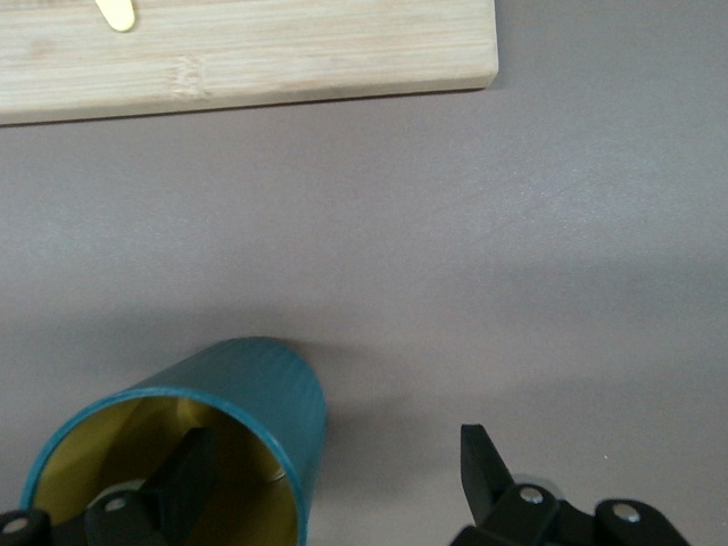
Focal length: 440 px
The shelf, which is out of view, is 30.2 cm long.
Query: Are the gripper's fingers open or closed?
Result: Open
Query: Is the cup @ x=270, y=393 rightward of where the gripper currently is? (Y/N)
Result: N
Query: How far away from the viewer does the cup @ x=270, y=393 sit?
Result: 146 mm
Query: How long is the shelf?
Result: The shelf is 30.2 cm long.
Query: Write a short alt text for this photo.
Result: Robot gripper at a blue cup
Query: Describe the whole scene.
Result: A blue cylindrical container with a yellowish, gold-toned inside sits at the lower left of a plain grey surface, with one black gripper finger overlapping its opening. The other black finger is at the lower right. A pale wooden board with part of a gold-coloured object on it is at the top left.
